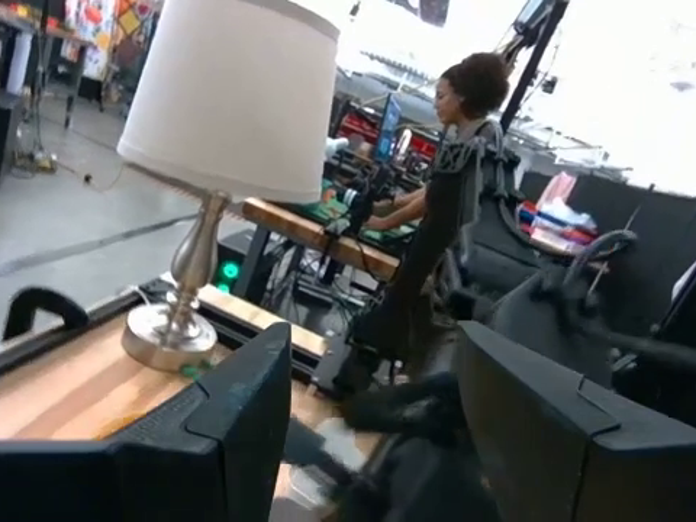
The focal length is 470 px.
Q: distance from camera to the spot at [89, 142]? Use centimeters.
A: roughly 514.3 centimeters
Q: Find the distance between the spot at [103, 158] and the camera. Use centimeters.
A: roughly 487.5 centimeters
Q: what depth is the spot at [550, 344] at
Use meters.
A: roughly 0.236 meters
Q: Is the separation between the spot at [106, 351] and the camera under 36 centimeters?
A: no
